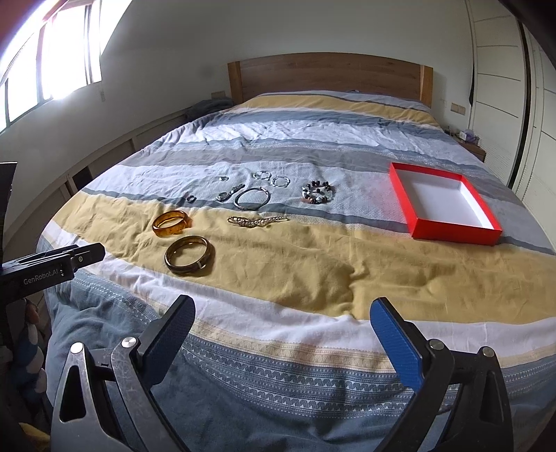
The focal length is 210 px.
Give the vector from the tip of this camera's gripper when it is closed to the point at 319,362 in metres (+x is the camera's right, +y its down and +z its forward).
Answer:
(0.033, 0.082, 0.046)

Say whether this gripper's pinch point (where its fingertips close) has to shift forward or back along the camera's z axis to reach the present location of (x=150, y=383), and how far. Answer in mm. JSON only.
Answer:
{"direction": "back", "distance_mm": 75}

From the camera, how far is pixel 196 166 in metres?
0.578

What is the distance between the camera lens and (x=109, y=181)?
0.581 meters

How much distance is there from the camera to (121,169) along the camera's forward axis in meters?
0.652

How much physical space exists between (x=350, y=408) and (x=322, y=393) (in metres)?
0.032

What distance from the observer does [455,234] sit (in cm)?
26.5

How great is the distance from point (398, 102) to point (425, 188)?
4.320 feet

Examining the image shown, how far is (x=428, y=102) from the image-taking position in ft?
4.106

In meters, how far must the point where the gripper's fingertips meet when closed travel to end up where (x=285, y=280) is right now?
0.127

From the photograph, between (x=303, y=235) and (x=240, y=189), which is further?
(x=240, y=189)

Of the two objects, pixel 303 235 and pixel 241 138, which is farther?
pixel 241 138

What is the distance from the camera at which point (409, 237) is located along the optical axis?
0.982 ft

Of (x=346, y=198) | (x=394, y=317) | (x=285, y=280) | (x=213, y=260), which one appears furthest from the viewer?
(x=346, y=198)

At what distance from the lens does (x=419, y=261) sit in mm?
249

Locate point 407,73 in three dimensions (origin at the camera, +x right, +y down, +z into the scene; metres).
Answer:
(1.048, -1.375, 1.180)

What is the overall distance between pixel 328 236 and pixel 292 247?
58 mm

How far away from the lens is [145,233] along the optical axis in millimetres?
354

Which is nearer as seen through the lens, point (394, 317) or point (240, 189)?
point (394, 317)

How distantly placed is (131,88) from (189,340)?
1.871 metres

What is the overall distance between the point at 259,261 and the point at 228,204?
0.177 metres

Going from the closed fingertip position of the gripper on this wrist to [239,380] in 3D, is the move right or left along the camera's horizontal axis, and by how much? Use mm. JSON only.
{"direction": "left", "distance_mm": 43}

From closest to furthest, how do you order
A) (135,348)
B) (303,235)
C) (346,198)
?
(135,348) → (303,235) → (346,198)

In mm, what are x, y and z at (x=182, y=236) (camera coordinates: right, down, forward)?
(-168, 0, 330)

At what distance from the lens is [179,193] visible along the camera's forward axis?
1.497 feet

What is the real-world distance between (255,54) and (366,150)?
172.2cm

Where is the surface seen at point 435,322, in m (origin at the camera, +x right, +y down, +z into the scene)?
(0.177, 0.099, 0.187)
